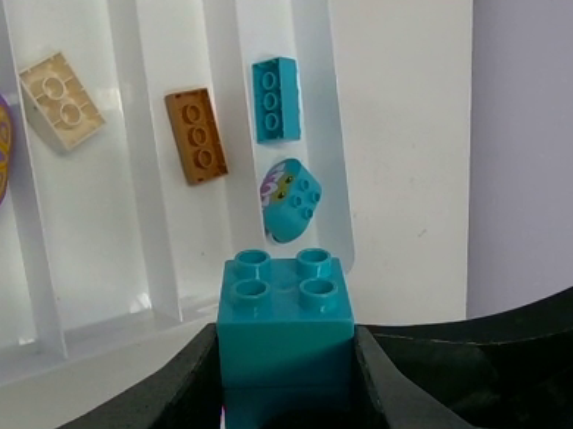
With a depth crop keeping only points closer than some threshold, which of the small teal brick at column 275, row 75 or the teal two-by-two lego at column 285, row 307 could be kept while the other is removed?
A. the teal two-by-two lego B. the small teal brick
A
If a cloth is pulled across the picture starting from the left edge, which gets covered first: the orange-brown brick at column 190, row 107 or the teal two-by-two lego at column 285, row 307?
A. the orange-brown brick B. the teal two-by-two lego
A
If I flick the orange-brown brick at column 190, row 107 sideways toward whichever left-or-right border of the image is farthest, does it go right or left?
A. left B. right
B
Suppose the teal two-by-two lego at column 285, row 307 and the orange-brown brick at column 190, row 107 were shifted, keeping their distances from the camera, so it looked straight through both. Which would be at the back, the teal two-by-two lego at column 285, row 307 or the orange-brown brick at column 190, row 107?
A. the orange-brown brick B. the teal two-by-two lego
A
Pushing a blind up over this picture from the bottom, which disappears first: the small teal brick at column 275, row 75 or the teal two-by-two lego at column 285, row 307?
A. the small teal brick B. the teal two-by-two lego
B
